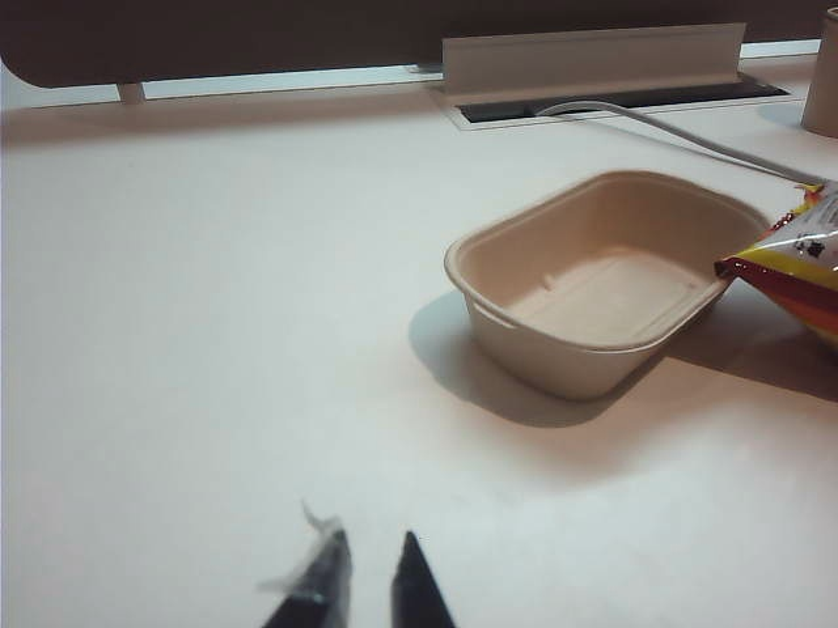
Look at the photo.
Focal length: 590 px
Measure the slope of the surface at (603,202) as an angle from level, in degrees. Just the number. 71
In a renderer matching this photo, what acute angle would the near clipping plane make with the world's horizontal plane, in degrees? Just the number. 52
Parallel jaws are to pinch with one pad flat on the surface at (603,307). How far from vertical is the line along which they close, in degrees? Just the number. 1
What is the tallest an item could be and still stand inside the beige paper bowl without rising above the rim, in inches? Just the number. 1.8
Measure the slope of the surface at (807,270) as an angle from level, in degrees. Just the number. 68
